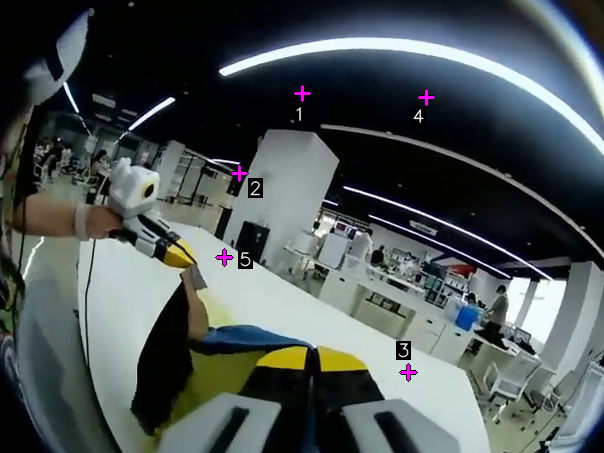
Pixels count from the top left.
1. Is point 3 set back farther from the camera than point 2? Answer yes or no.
No
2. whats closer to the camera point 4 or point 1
Point 4
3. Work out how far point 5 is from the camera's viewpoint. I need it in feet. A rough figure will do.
4 ft
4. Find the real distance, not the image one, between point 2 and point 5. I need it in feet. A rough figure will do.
9 ft
